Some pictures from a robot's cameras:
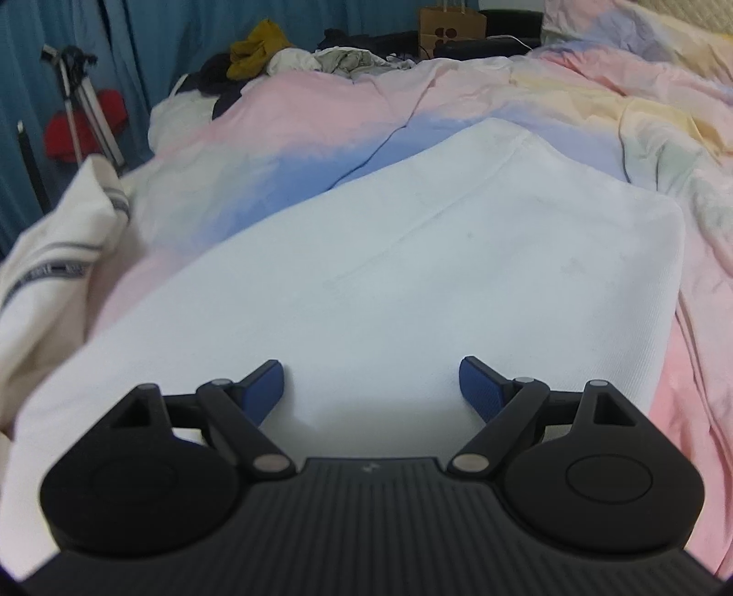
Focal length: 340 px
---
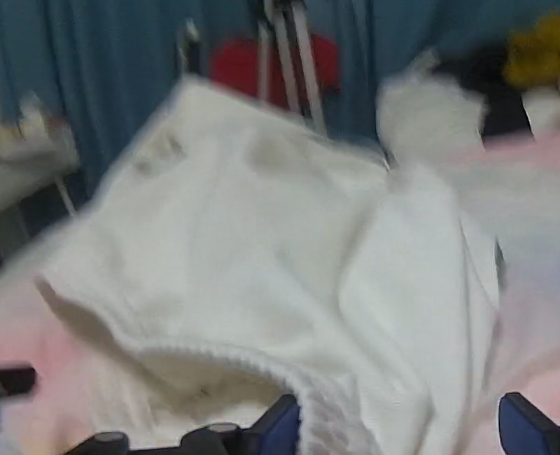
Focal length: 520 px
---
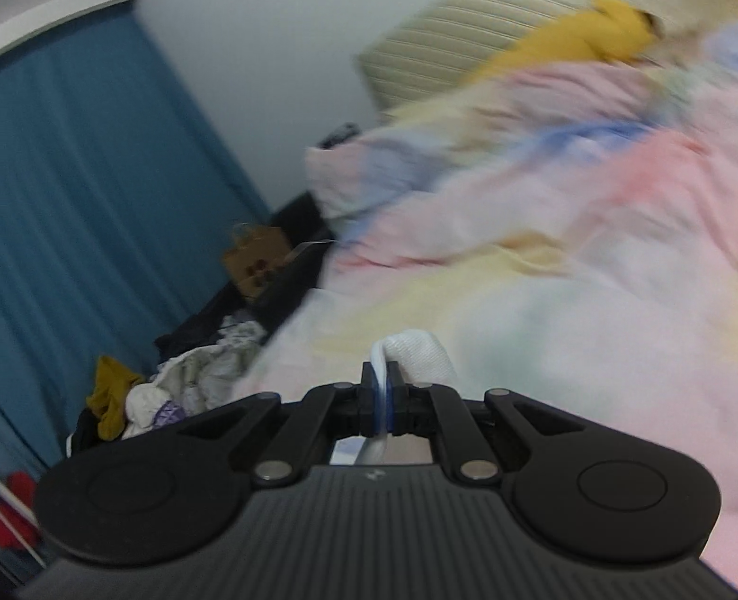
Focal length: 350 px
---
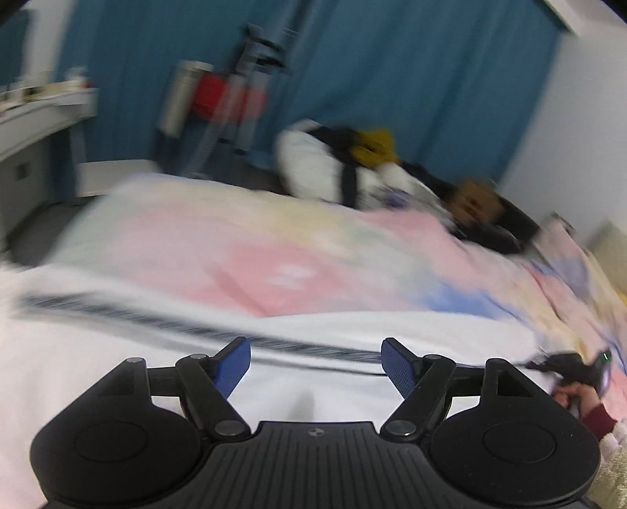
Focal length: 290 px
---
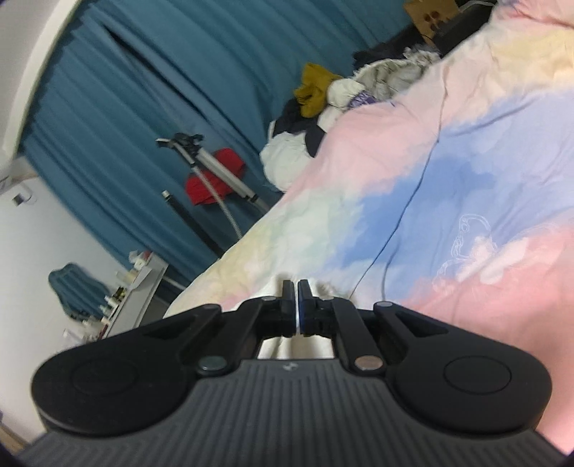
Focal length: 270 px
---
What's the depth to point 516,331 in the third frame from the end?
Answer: Close to 31.8 centimetres.
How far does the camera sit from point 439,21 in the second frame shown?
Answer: Point 439,21 in the second frame shown sits about 145.8 centimetres away.
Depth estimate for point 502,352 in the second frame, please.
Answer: Its depth is about 28.3 centimetres.
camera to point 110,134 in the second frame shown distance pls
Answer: Depth: 191.6 centimetres.
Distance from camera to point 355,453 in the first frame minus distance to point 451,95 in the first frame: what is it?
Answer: Roughly -27.8 centimetres.
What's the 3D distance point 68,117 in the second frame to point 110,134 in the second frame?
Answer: Somewhere around 21.2 centimetres.
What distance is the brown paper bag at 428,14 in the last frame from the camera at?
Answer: About 93.4 centimetres from the camera.
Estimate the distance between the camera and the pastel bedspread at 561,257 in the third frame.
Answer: Depth: 37.8 centimetres.
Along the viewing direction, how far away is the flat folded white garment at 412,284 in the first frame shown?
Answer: Close to 19.5 centimetres.
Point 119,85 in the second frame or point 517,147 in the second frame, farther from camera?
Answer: point 119,85 in the second frame
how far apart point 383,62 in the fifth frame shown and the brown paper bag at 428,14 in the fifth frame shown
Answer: I'd say 54.5 centimetres.
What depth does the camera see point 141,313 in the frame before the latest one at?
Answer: The camera is 26.3 centimetres from point 141,313 in the frame before the latest one.
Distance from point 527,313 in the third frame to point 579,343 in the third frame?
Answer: Estimated: 7.1 centimetres.
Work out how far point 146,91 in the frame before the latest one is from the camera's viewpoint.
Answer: About 115.2 centimetres.
